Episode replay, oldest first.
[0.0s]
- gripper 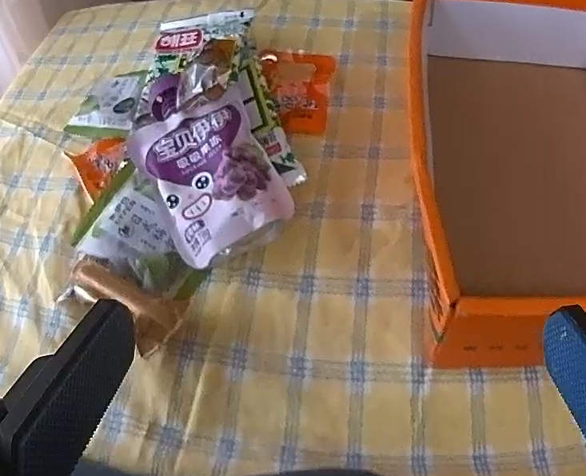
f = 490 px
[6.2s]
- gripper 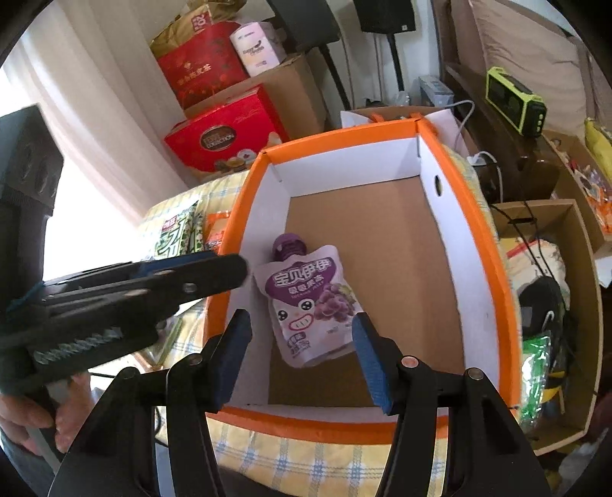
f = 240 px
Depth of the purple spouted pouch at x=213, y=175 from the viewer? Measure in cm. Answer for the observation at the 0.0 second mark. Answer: roughly 26.8 centimetres
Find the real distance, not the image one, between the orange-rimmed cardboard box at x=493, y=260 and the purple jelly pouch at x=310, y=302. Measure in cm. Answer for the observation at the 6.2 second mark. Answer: roughly 13.1 centimetres
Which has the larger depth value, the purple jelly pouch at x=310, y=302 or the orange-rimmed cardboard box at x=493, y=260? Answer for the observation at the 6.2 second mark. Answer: the purple jelly pouch
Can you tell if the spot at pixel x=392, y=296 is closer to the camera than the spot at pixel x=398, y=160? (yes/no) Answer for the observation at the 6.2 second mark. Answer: yes
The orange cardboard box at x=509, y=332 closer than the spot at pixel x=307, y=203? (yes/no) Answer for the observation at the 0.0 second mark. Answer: yes
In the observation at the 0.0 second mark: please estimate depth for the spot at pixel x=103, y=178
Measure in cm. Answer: roughly 30.4 centimetres
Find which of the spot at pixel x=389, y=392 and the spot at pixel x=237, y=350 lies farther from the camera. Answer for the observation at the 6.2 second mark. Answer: the spot at pixel x=237, y=350
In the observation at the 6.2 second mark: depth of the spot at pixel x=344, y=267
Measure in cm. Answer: roughly 21.4 centimetres
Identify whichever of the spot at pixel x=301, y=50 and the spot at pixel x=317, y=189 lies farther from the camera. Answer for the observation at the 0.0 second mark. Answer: the spot at pixel x=301, y=50
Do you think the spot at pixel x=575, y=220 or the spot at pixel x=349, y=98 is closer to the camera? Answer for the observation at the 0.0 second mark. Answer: the spot at pixel x=575, y=220
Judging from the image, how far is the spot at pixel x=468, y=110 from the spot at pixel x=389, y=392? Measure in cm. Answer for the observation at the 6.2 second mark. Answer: roughly 75.8 centimetres
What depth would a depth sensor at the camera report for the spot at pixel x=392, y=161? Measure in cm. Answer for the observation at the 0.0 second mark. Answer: roughly 30.4 centimetres
